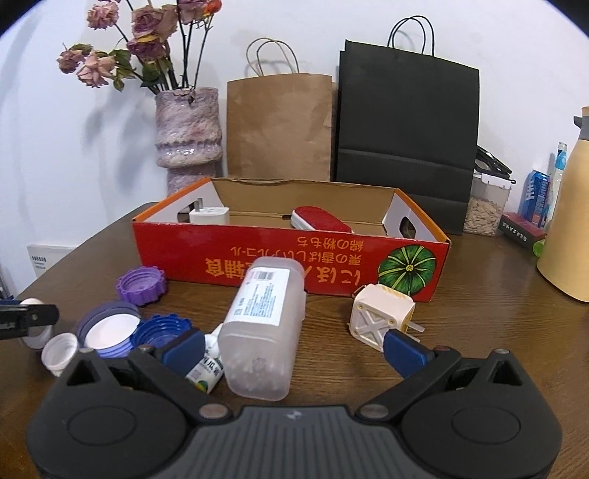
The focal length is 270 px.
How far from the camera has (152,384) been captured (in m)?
0.065

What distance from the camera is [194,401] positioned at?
2.32 inches

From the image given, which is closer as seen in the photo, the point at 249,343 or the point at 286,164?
the point at 249,343

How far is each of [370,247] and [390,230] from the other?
194mm

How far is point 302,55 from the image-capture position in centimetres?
42.6

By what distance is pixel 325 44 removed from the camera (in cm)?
41.0

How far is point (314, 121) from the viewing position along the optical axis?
0.435m

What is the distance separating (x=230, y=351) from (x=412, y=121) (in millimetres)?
437

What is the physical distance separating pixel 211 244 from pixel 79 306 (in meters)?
0.175

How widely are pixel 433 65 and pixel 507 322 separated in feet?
1.363

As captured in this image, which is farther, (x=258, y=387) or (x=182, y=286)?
(x=182, y=286)

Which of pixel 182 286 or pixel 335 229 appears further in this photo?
pixel 335 229

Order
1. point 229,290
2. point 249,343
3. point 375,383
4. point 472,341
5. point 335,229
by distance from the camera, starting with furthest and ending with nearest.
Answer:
point 335,229
point 229,290
point 472,341
point 375,383
point 249,343

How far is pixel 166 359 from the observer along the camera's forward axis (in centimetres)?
9.1

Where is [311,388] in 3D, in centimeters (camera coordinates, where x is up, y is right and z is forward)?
(-8.4, 1.0, 17.7)

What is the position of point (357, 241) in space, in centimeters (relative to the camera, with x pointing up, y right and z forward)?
(2.1, 5.4, 23.7)

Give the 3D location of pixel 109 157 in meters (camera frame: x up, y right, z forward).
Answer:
(0.285, -0.491, 0.552)

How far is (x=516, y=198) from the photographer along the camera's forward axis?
1.673 ft

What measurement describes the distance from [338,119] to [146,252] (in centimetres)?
35.9

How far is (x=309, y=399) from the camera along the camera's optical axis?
168 mm

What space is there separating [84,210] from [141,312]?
2.180 ft

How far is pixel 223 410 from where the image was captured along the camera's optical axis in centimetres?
5.7

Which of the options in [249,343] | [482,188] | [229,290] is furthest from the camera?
[482,188]
